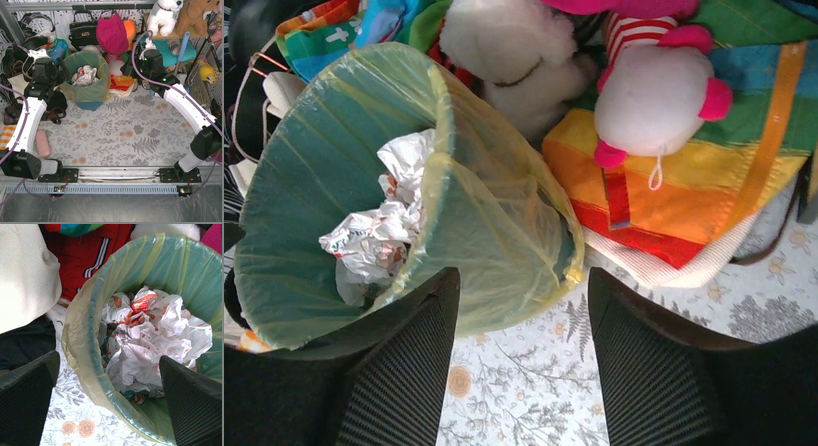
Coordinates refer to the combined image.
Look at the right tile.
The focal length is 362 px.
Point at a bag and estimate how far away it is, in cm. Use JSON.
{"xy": [493, 233], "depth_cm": 24.4}
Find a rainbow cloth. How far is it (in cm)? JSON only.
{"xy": [706, 176], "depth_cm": 35.8}
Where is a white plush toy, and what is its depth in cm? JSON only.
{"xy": [502, 46], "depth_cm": 36.3}
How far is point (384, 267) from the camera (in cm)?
31.0
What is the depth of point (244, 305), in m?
0.285
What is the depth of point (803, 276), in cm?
34.0
